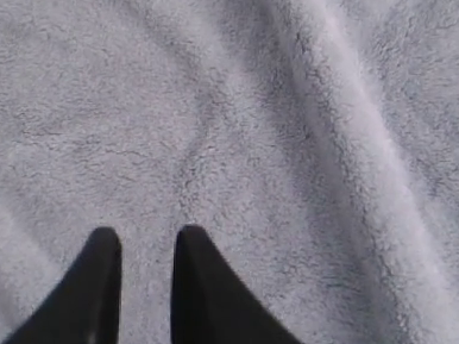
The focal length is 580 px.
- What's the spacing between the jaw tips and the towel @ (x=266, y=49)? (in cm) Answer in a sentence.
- The towel sits 14.3 cm from the gripper's fingertips.
